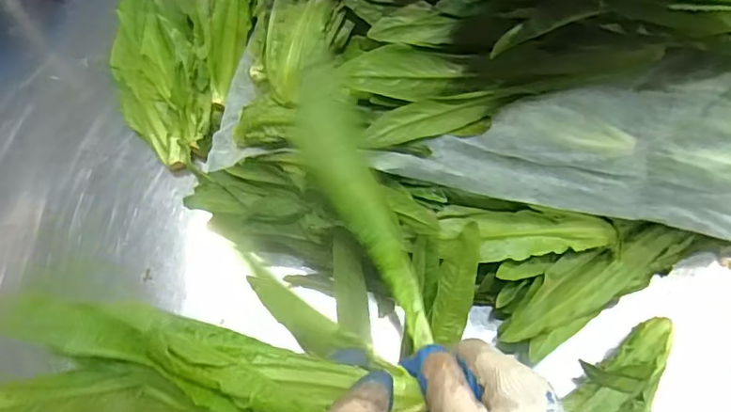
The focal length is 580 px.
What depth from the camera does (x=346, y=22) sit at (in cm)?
45.0

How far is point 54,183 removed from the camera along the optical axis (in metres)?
0.577

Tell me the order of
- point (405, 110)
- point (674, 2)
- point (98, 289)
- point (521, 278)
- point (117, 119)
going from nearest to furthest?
point (674, 2)
point (405, 110)
point (521, 278)
point (98, 289)
point (117, 119)

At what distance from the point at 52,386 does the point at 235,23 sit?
0.385 m

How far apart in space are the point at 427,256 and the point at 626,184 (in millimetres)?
157

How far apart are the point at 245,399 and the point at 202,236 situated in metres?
0.287

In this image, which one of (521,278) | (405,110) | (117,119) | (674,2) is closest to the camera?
(674,2)

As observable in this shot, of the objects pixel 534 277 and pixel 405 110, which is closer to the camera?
pixel 405 110

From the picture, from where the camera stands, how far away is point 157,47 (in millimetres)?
595

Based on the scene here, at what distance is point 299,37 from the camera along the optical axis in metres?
0.437

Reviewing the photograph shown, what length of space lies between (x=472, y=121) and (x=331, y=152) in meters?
0.112

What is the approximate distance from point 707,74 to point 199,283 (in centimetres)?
44.7

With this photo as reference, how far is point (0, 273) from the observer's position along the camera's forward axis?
54.9 cm

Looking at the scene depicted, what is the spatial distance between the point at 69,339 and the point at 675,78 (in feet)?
1.350

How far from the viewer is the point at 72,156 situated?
1.928 ft

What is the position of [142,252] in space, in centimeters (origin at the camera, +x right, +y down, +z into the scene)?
(-21.0, 4.4, 54.7)

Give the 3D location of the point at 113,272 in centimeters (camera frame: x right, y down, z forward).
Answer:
(-23.6, 6.2, 54.2)

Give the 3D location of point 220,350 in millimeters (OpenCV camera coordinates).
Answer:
(-74, 74, 298)

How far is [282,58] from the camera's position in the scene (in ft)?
1.453

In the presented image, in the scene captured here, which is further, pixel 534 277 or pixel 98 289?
pixel 98 289

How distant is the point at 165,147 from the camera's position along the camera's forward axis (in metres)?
0.566

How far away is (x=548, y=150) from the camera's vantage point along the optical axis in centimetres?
41.7

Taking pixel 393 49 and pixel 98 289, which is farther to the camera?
pixel 98 289
